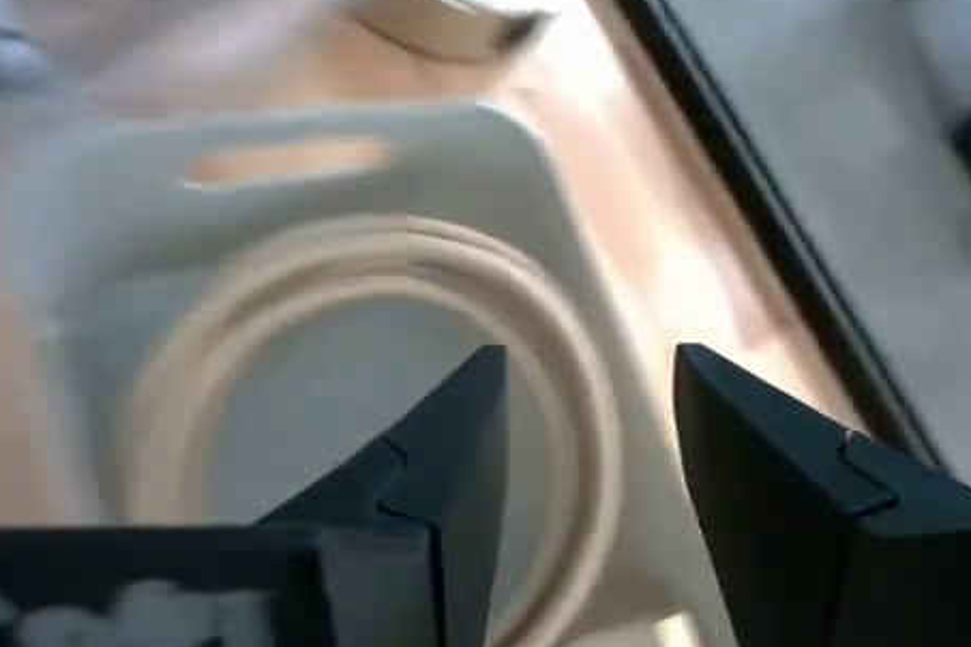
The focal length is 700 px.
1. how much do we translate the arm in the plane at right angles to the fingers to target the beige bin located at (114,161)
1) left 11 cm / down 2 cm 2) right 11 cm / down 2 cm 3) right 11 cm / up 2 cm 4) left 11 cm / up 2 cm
4) left 11 cm / up 2 cm
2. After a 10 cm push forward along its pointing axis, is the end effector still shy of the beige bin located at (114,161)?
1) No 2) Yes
1) No
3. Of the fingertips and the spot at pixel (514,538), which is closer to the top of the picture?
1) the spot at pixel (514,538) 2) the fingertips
2) the fingertips
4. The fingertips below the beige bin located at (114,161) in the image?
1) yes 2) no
1) yes
